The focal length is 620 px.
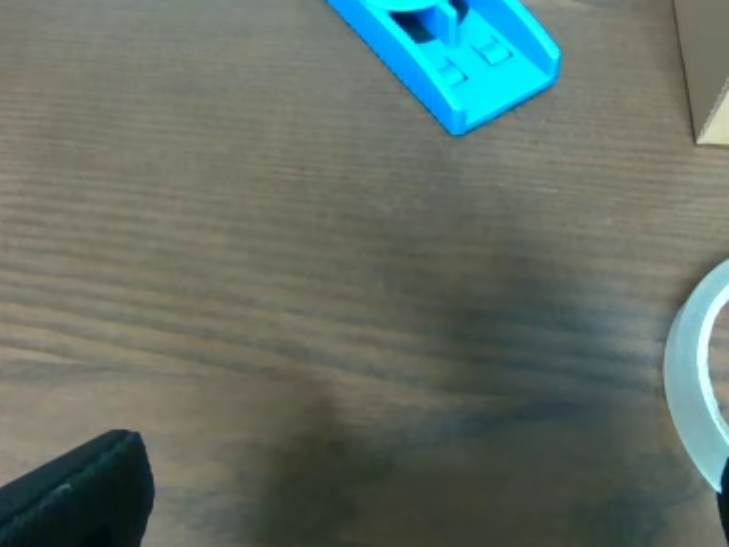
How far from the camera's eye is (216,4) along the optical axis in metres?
0.286

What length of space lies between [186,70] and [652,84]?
19.4 centimetres

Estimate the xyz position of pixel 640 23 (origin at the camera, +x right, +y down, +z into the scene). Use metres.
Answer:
(0.120, -0.109, 0.251)

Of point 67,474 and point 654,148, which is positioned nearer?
point 67,474

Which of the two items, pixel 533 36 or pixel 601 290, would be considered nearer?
pixel 601 290

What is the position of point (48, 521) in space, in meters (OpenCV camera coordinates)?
(-0.037, 0.029, 0.078)

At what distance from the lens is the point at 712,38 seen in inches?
7.99

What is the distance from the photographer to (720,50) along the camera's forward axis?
19.6 cm

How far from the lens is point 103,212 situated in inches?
9.26

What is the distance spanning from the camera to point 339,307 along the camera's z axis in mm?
205

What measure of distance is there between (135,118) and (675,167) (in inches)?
8.34

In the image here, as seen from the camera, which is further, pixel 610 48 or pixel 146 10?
pixel 146 10

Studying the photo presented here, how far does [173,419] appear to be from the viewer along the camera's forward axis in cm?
19.5

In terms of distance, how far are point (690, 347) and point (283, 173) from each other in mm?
152

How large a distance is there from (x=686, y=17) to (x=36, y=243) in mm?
265

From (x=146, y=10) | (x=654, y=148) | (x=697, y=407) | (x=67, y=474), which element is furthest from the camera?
(x=146, y=10)

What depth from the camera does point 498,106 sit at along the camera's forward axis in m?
0.228

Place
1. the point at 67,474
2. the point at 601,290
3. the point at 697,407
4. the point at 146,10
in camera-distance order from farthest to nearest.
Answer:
1. the point at 146,10
2. the point at 601,290
3. the point at 697,407
4. the point at 67,474

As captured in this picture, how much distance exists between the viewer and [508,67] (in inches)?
9.26

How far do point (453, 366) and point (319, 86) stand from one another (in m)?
0.132

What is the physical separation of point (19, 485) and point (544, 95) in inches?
8.57

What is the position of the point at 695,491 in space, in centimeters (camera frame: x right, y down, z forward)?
(9.2, 6.1, 16.4)

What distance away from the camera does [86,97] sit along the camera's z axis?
265 millimetres
